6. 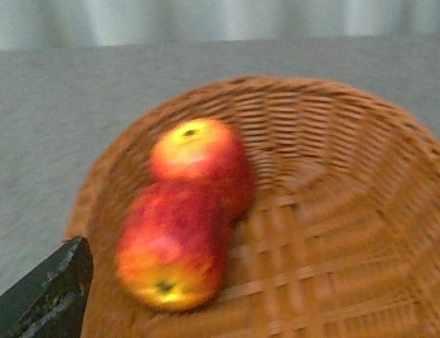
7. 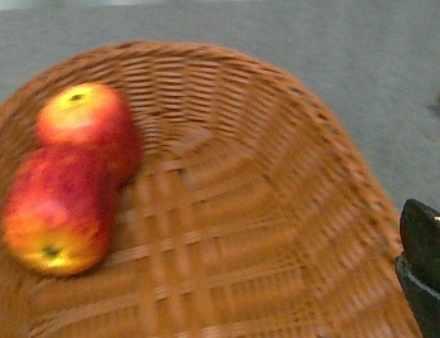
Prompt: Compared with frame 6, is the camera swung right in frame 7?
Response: yes

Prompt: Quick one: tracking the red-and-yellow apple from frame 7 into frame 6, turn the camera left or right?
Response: right

